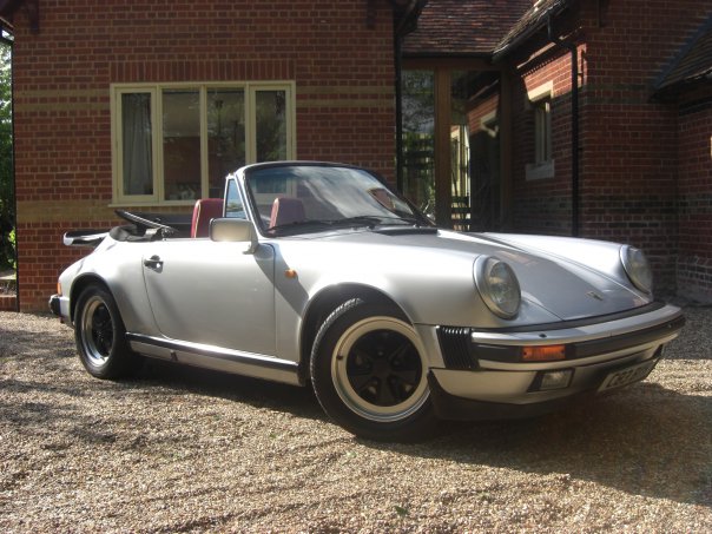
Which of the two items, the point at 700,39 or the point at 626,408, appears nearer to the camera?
the point at 626,408

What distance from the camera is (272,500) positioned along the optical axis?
3039 millimetres

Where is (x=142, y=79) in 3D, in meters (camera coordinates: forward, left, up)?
(8.84, 2.44, 2.14)

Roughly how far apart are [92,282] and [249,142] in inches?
153

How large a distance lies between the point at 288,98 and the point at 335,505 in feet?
21.7

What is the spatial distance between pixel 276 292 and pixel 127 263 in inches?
57.5

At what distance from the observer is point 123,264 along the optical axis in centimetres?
505

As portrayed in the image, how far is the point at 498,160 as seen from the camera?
1246 cm

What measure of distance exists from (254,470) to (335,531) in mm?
733

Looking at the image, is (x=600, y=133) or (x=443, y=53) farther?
(x=443, y=53)

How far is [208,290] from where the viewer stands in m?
4.41

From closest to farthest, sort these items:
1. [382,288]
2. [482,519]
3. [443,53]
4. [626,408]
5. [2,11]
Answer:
[482,519] → [382,288] → [626,408] → [2,11] → [443,53]

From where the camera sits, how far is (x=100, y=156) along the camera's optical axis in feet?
29.0

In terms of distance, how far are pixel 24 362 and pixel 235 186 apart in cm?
263

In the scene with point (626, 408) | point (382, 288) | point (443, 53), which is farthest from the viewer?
point (443, 53)

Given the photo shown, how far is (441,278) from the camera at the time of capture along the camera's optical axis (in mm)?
3418

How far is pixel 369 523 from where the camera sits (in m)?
2.81

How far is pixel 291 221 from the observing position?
4332 millimetres

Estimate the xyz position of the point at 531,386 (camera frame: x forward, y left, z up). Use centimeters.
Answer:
(327, -74, -50)

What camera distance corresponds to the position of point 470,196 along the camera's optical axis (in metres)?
12.8

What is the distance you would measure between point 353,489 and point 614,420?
5.48 ft

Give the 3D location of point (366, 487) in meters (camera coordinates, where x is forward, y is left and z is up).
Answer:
(3.15, -0.04, -0.90)

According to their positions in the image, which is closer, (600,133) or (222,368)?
(222,368)
